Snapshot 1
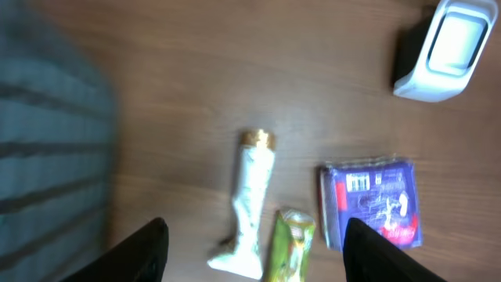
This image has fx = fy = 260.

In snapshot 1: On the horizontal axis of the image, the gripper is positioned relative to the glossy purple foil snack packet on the left.
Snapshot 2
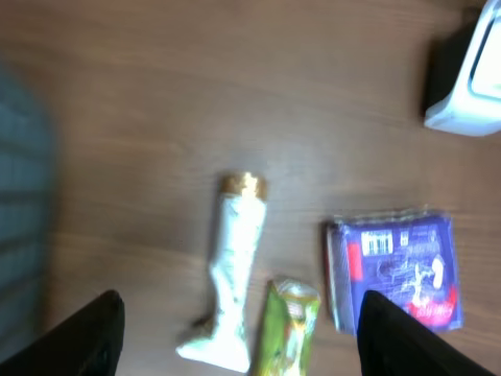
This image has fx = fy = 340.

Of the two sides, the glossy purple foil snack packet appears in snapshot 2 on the right.
